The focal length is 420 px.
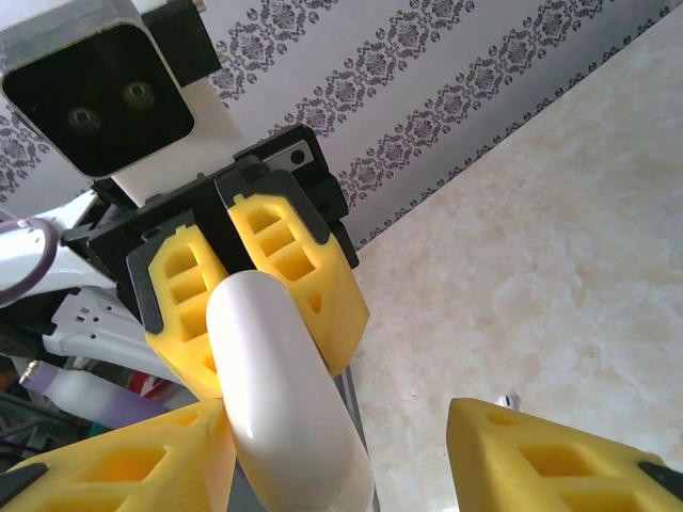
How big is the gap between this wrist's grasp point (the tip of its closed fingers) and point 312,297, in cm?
3.5

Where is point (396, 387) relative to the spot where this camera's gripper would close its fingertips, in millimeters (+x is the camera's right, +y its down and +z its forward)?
(66, 120, 420)

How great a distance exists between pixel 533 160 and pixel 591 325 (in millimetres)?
274

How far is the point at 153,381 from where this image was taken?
973 mm

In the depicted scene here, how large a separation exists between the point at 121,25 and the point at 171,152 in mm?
49

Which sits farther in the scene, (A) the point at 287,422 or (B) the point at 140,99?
(B) the point at 140,99

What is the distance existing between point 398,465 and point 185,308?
403 millimetres

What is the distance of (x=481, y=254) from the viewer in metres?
0.549

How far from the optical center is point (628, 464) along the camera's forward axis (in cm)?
6.2

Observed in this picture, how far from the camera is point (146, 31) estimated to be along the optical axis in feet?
0.379

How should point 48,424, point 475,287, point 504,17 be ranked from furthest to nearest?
point 48,424
point 504,17
point 475,287

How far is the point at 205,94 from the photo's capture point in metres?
0.152

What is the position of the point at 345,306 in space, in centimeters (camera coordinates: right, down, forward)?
(0.1, 1.3, 11.7)

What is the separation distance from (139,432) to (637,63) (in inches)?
28.36

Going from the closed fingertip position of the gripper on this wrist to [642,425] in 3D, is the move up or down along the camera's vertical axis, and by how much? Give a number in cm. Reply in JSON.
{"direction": "down", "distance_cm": 9.7}

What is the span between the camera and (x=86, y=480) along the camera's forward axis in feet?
0.202

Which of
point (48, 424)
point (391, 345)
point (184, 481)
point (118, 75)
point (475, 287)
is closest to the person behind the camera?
point (184, 481)

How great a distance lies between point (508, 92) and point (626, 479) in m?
0.732

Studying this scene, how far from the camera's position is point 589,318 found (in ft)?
1.344

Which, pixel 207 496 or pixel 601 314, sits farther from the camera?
pixel 601 314

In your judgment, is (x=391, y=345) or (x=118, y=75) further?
(x=391, y=345)

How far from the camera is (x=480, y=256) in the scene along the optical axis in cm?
54.8

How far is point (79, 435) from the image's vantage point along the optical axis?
10.183 feet

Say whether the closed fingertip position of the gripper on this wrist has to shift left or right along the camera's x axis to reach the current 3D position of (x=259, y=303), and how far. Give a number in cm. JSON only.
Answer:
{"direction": "left", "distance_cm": 1.9}

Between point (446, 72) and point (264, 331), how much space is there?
2.173ft

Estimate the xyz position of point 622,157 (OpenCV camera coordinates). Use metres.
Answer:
(0.332, -0.122, 0.492)

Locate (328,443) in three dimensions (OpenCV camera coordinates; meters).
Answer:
(-0.003, 0.035, 0.079)
